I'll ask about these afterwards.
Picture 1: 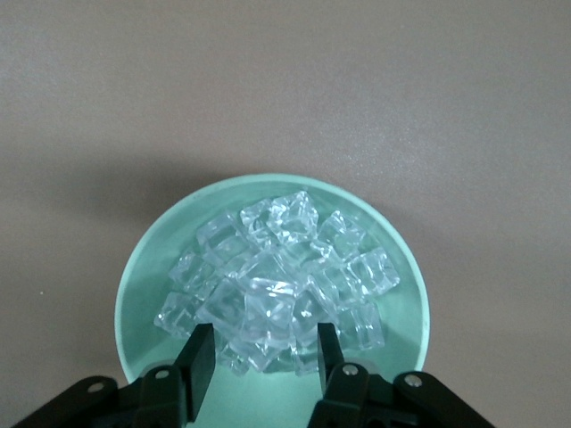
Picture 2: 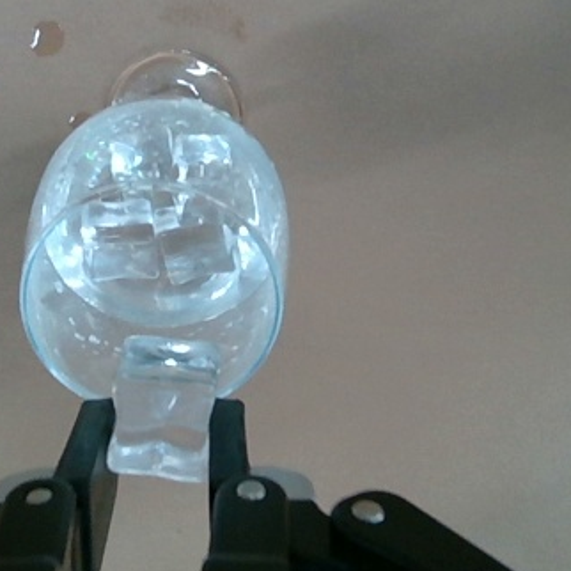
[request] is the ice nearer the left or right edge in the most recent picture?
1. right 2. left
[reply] 2
